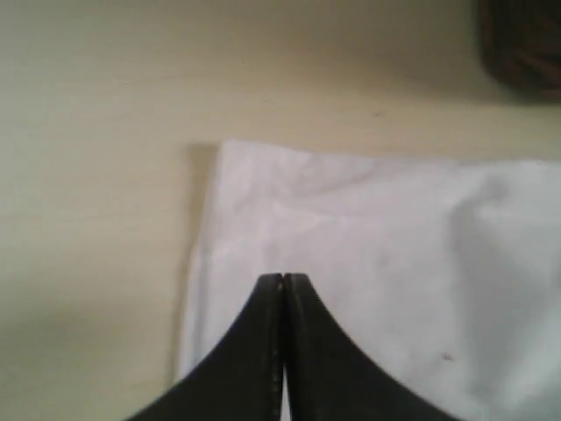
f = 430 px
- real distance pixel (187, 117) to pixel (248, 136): 2.7 cm
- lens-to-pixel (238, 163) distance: 16.9 cm
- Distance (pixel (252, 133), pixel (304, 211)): 4.0 cm
